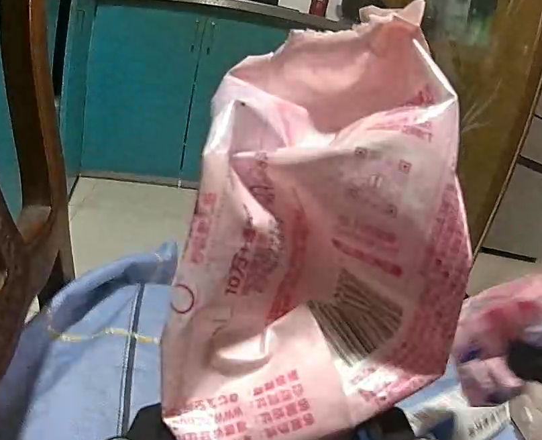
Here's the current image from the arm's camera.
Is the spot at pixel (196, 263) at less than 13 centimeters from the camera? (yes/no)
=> Yes.
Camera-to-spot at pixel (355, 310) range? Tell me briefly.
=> Looks like 9.3 centimeters.
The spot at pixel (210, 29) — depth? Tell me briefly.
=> Roughly 139.1 centimeters.
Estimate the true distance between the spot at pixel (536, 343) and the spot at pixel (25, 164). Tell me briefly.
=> That's roughly 35.4 centimeters.
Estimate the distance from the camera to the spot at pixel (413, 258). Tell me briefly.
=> The spot at pixel (413, 258) sits about 8.5 centimeters away.
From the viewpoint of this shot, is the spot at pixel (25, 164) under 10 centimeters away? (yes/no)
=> No.
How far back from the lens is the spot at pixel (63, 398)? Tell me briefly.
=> Roughly 24.1 centimeters from the viewpoint.
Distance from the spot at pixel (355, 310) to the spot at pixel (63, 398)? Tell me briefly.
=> Best guess: 24.3 centimeters.
